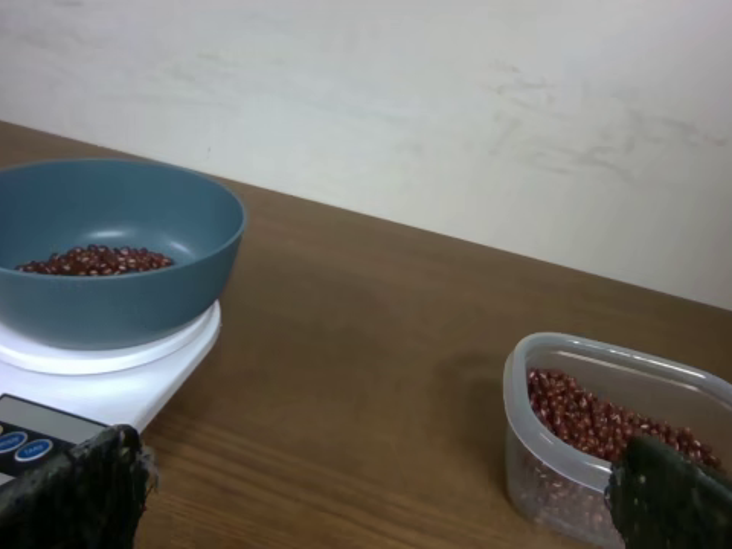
depth reading for pixel (43, 514) = 7.0cm
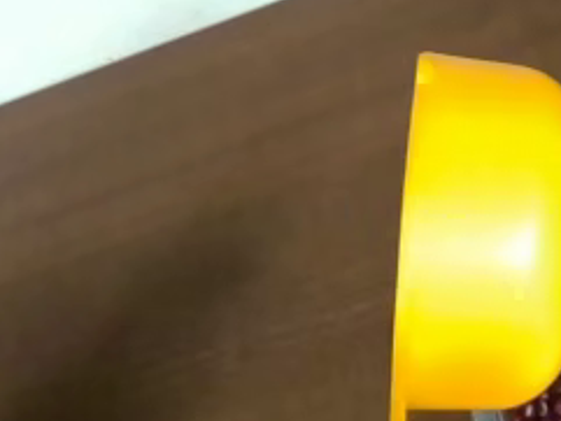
depth reading for pixel (98, 340) = 46.1cm
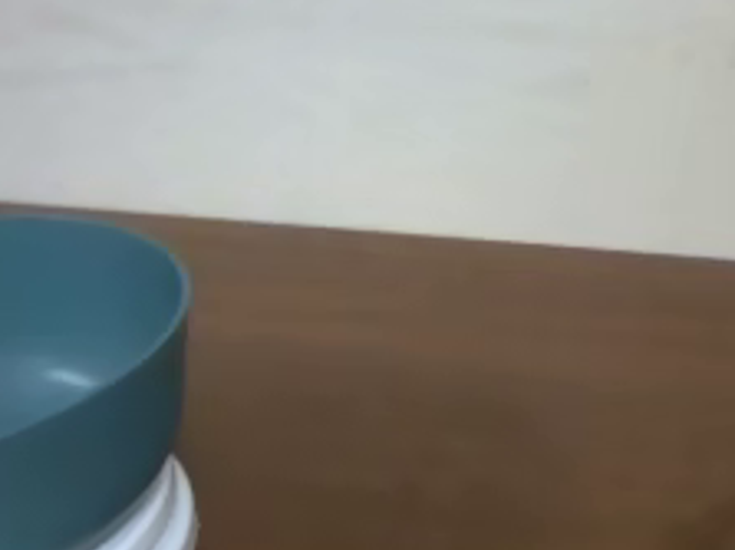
depth reading for pixel (624, 265) = 60.8cm
